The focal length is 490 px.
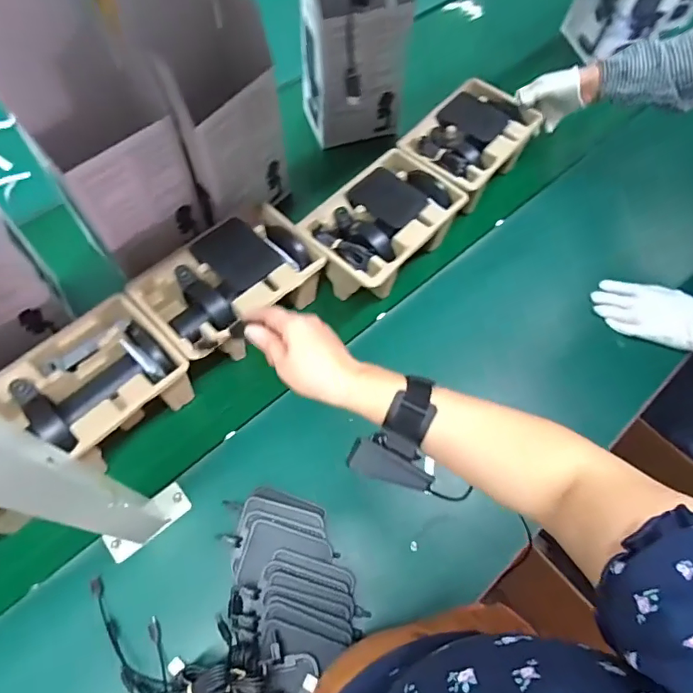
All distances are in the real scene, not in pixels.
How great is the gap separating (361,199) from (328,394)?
0.41m

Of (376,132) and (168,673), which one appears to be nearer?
(168,673)

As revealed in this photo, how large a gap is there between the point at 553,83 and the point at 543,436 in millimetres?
670

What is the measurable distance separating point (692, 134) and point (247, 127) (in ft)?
3.15

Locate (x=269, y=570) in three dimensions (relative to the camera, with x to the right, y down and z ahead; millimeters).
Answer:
(-88, 255, 552)

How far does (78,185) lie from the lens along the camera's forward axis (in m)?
0.57

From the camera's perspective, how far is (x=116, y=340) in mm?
596

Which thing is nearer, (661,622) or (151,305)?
(661,622)

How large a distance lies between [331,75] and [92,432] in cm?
63.8

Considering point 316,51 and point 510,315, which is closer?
point 316,51

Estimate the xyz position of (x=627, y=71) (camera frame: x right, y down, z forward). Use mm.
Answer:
(442, -432, 763)

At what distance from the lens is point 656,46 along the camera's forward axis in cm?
74.6

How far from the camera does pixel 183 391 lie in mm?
640

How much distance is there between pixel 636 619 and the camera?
21.8 centimetres

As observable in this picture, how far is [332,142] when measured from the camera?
885 mm

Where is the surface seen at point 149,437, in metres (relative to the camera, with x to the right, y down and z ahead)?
(-0.267, 0.124, 0.660)

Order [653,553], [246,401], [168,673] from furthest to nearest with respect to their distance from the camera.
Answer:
[246,401] → [168,673] → [653,553]

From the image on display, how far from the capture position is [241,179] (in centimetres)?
70.0

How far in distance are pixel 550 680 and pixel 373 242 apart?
55.5 centimetres

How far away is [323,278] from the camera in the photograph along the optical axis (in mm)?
721

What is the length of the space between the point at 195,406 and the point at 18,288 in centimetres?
26.4

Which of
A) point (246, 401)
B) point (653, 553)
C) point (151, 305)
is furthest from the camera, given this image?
point (246, 401)

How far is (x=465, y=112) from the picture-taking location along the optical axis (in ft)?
2.65
